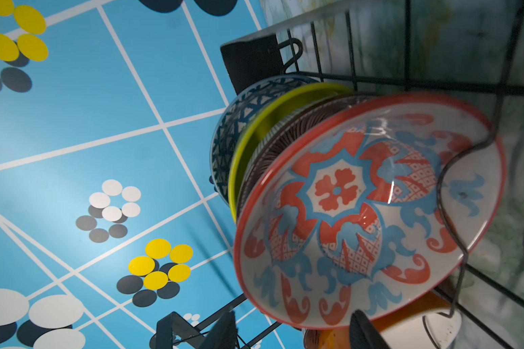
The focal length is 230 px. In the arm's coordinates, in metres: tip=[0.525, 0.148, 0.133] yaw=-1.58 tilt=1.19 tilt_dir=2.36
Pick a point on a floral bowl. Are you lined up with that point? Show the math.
Floral bowl: pixel (339, 193)
Where the gripper would land, going straight down: (287, 324)
Offset right in the image ≈ -0.041 m (as if seen from straight overhead; perspective puts the point's pixel right of the landing spot)
Offset up in the image ≈ -0.022 m (as if seen from straight overhead; perspective puts the point's pixel above the landing spot)
Image right, in the arm's axes = (cos(yaw), sin(yaw)) = (cos(-1.58), sin(-1.58)) = (-0.009, -1.000)
Image up, in the arm's axes = (-sin(yaw), cos(yaw)) = (1.000, -0.009)
Move = offset right × image right + offset up × image up = -0.041 × (-0.009, -1.000) + (-0.022) × (1.000, -0.009) = (-0.022, 0.041) m
New position = tip + move = (0.525, 0.148) + (-0.022, 0.041) = (0.503, 0.189) m
Distance to move = √((-0.022)² + 0.041²) = 0.047 m
Lined up (within 0.02 m)? 0.047 ≥ 0.02, so no
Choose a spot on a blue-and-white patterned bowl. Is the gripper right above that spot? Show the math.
Blue-and-white patterned bowl: pixel (260, 94)
Where the gripper would land, going straight down: (287, 324)
Offset right in the image ≈ -0.108 m
Offset up in the image ≈ 0.003 m
Image right, in the arm's axes = (cos(yaw), sin(yaw)) = (cos(-1.58), sin(-1.58)) = (-0.009, -1.000)
Image up, in the arm's axes = (-sin(yaw), cos(yaw)) = (1.000, -0.009)
Move = offset right × image right + offset up × image up = -0.108 × (-0.009, -1.000) + 0.003 × (1.000, -0.009) = (0.004, 0.108) m
New position = tip + move = (0.525, 0.148) + (0.004, 0.108) = (0.529, 0.256) m
Distance to move = √(0.004² + 0.108²) = 0.108 m
Lined up (within 0.02 m)? 0.108 ≥ 0.02, so no
